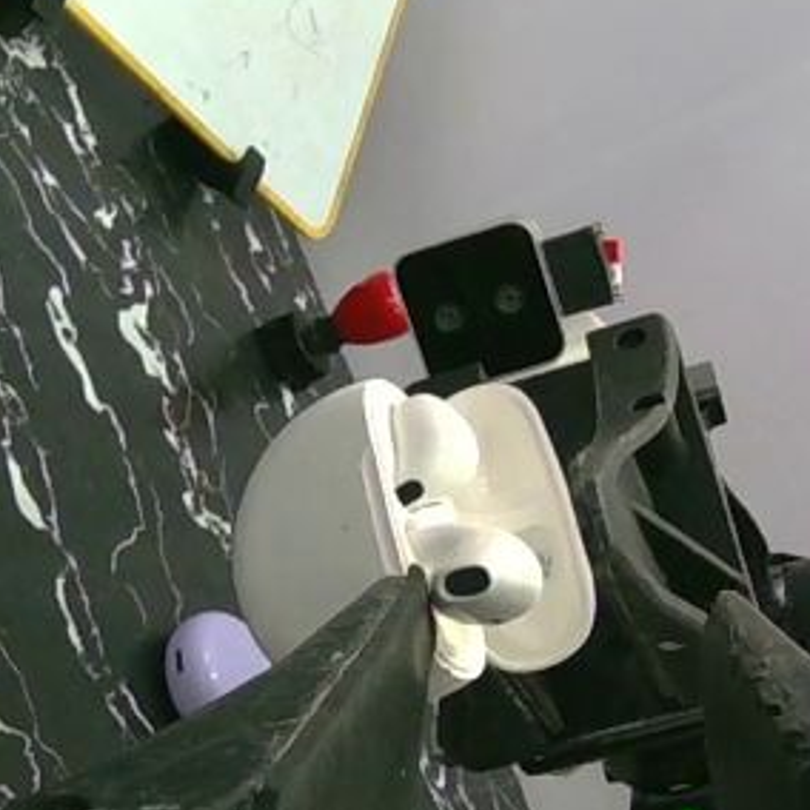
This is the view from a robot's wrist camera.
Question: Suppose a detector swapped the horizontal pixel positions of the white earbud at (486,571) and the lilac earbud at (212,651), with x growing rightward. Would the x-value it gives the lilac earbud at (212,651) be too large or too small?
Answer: Too large

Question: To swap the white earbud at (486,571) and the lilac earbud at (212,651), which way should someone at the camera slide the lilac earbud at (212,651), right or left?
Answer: Right

